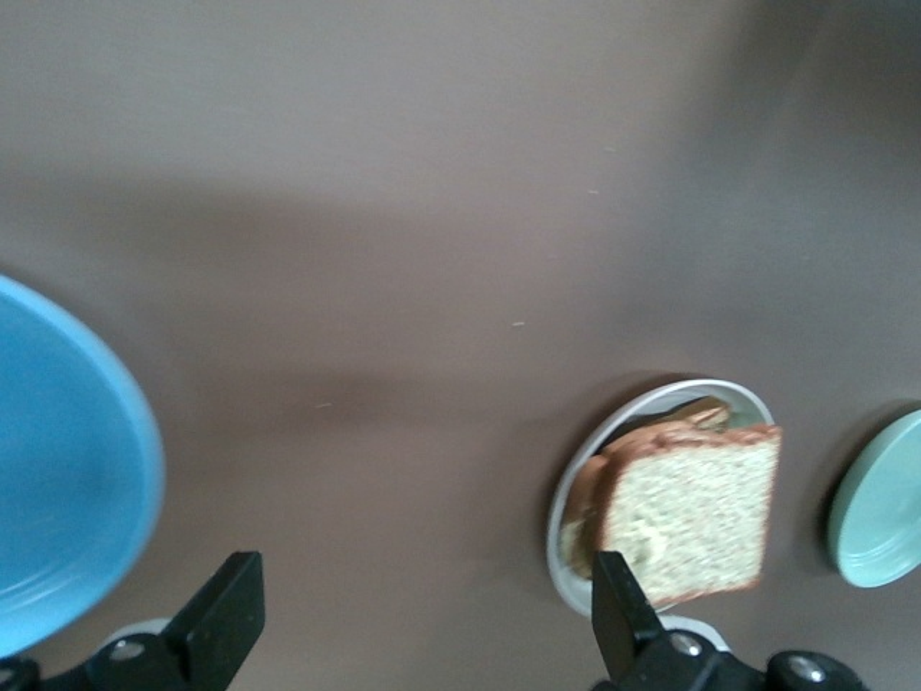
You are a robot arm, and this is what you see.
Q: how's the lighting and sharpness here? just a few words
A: dim with soft shadows, slightly blurry
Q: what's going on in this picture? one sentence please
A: a robot gripper's two black fingers are over a brownish-grey surface with a sandwich in a white dish, a big blue round dish on the left and a mint-green one on the right.
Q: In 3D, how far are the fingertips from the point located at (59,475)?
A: 20.1 cm
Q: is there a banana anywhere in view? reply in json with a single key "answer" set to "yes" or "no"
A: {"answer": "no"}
